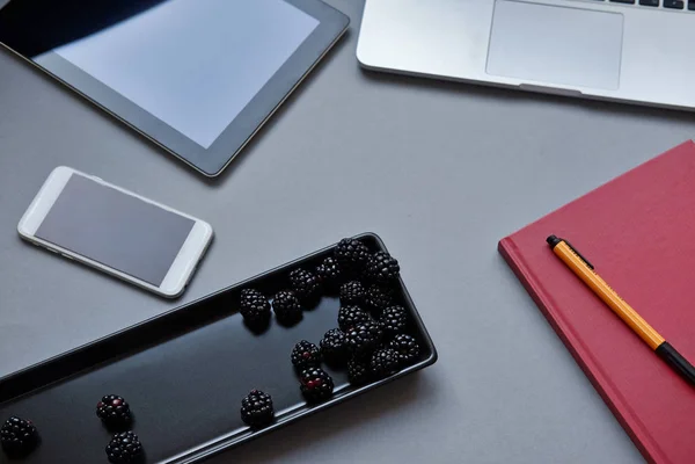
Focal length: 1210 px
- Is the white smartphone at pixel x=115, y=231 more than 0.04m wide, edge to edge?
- Yes
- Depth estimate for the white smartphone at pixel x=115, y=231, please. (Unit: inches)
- About 36.0in.
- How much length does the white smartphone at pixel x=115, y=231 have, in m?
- Around 0.133m long.
